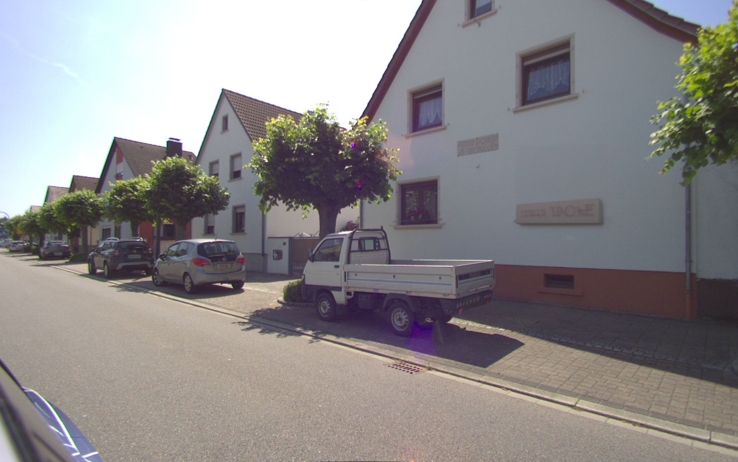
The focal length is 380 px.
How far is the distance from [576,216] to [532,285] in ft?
6.18

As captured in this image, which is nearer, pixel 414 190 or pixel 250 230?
pixel 414 190

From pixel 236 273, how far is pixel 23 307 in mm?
4941

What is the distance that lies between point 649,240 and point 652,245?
11cm

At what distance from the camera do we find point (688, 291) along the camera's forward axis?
745cm

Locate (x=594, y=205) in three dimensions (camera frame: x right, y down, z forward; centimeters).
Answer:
(525, -54, 871)

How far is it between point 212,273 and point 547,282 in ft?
30.1

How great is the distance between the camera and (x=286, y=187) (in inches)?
397

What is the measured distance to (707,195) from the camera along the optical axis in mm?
7388

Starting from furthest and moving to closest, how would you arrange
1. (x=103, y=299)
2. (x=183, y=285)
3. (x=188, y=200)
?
1. (x=188, y=200)
2. (x=183, y=285)
3. (x=103, y=299)

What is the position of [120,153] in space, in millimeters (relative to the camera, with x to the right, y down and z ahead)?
(-21673, -6554, 34180)

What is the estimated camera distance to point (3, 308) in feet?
28.0

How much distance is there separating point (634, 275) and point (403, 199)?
21.5 ft

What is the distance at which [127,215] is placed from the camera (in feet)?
65.3

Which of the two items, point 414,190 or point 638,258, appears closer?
point 638,258

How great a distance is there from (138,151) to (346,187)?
32.1 meters

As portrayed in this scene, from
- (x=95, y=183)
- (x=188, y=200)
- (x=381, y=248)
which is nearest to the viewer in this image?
(x=381, y=248)

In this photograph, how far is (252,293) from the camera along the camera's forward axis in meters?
11.5

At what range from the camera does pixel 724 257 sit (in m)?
7.19

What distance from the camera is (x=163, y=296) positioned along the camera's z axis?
11.0m

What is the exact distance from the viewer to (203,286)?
1146 centimetres

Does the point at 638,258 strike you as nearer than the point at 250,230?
Yes

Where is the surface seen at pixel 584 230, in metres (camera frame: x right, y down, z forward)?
(5.04, 0.01, 8.76)
